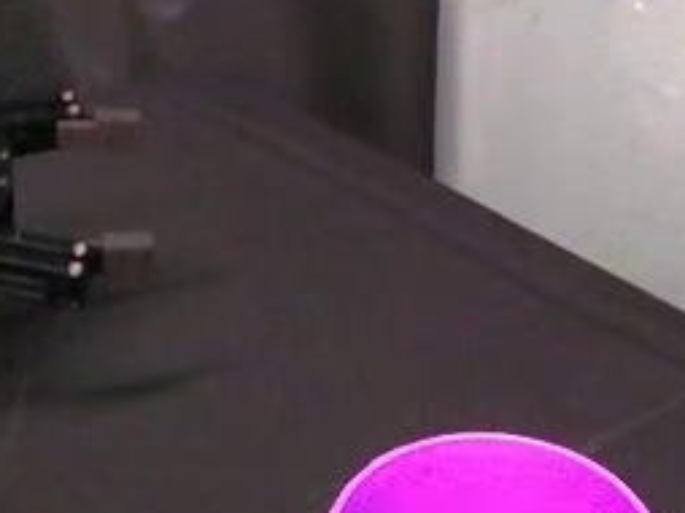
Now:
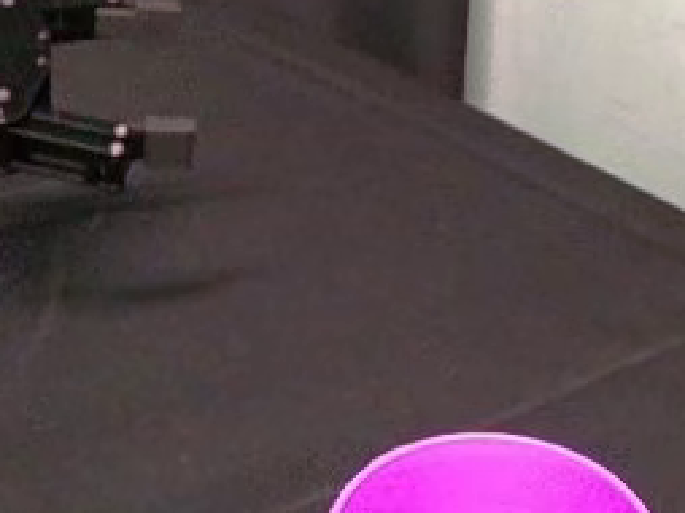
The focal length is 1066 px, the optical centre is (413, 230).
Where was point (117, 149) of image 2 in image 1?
[76, 269]
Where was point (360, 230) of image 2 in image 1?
[322, 319]
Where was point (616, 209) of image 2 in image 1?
[573, 288]
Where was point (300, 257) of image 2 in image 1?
[264, 350]
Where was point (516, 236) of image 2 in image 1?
[475, 320]
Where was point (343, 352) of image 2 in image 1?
[304, 451]
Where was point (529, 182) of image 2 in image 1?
[490, 261]
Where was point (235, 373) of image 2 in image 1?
[198, 477]
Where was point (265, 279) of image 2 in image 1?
[229, 374]
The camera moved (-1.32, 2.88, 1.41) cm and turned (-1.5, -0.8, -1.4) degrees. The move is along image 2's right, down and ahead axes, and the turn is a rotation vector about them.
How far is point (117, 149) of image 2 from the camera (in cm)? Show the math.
Same point in image 1: (76, 269)
Lens distortion: small
With the camera's turn undone = (76, 269) rotated by (1.5, 0.8, 1.4) degrees = (92, 233)
Parallax in y = 233 - 149 = 84 px
Pixels from centre = 233 - 230 = 3 px
Depth = (focal length · move down - pixels from centre · move ahead) / parallax = (1066 · 2.88 - 3 · 1.41) / 84 = (3070.08 - 4.23) / 84 = 3065.85 / 84 = 36.5 cm
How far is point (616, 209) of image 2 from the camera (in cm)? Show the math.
Same point in image 1: (573, 288)
Lens distortion: small
With the camera's turn undone = (573, 288) rotated by (1.5, 0.8, 1.4) degrees = (587, 264)
Parallax in y = 264 - 209 = 55 px
Pixels from centre = 264 - 230 = 34 px
Depth = (focal length · move down - pixels from centre · move ahead) / parallax = (1066 · 2.88 - 34 · 1.41) / 55 = (3070.08 - 47.94) / 55 = 3022.14 / 55 = 54.9 cm
